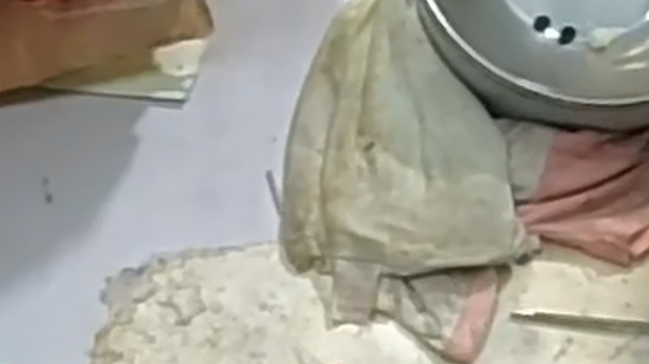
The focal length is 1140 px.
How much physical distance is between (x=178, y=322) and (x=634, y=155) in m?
0.19

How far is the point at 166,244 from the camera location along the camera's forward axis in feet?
1.53

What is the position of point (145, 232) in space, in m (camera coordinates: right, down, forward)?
(-0.071, 0.020, 0.470)

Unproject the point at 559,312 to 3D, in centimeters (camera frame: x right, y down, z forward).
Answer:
(9.0, 5.1, 43.4)

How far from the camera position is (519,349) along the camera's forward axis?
16.89 inches

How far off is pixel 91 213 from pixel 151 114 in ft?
0.16

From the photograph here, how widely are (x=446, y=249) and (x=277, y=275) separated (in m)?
0.07

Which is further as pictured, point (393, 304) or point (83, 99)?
point (83, 99)

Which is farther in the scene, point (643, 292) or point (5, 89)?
point (5, 89)

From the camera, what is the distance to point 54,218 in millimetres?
476

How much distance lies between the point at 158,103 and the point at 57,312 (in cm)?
9.8

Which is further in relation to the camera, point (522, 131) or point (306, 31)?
point (306, 31)

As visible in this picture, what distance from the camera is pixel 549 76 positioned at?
45.2cm

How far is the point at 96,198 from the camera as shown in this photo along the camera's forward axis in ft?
1.57

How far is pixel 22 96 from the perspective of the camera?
49.8 cm

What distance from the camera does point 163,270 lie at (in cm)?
46.0

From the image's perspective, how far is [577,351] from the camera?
0.43m

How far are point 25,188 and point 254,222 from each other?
95 mm

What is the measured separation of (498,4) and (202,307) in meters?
0.17

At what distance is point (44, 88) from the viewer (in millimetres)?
496

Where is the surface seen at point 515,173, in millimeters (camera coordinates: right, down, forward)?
(74, -3, 439)
